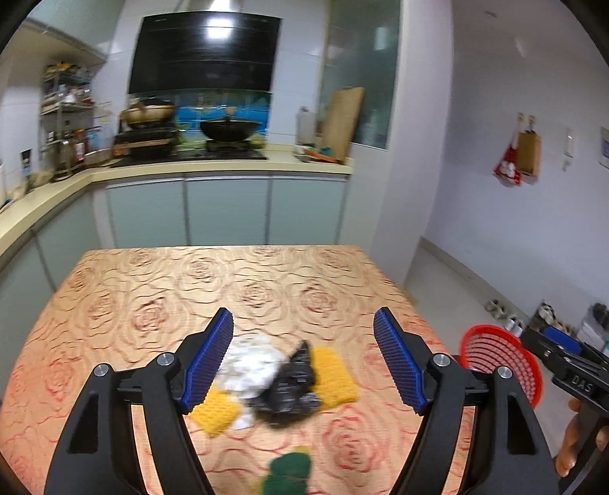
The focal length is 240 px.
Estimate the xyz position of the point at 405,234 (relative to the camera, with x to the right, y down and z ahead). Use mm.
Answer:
(476, -64, 1067)

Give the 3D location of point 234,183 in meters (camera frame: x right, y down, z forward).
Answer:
(-0.287, -0.267, 0.944)

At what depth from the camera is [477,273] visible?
1754mm

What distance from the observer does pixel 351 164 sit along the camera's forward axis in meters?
1.09

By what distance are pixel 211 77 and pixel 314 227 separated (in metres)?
1.04

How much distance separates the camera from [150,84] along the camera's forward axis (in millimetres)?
891

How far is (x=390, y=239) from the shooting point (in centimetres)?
104.7

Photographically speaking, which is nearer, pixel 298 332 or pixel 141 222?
pixel 298 332

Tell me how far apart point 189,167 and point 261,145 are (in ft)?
2.20

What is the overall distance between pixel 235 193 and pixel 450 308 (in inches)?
61.31

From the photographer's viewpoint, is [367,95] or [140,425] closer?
[140,425]

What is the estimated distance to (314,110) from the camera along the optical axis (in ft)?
4.65

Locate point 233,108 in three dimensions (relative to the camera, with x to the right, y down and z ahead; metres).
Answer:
(-0.353, -0.699, 1.031)

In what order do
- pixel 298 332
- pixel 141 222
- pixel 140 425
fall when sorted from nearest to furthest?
pixel 140 425 → pixel 298 332 → pixel 141 222

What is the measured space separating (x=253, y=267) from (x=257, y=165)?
2.113 ft

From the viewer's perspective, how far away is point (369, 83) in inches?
35.10

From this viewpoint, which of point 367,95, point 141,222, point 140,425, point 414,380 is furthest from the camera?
point 367,95

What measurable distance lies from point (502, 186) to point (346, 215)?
1.48m

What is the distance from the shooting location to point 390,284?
44.0cm

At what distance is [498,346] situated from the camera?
1.100 feet

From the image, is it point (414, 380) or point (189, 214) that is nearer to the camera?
point (414, 380)

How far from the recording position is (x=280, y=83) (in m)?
1.26

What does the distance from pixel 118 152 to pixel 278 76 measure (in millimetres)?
1069
